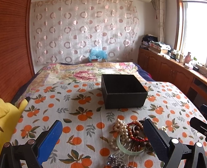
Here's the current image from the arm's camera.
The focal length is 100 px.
Depth reading at the orange-print bedspread at pixel x=76, y=111? I need it in feet. Maybe 0.9ft.
Depth reading at the surface at x=32, y=67? I need it in feet. Maybe 3.5ft.
Depth reading at the surface at x=72, y=20? I need it in feet. Maybe 5.4ft.
Depth reading at the surface at x=157, y=50? I need it in feet. Maybe 5.3ft.
Depth reading at the surface at x=74, y=125? I need it in feet. Maybe 0.8ft.
Depth reading at the surface at x=102, y=48? I need it in feet. Maybe 6.9ft.
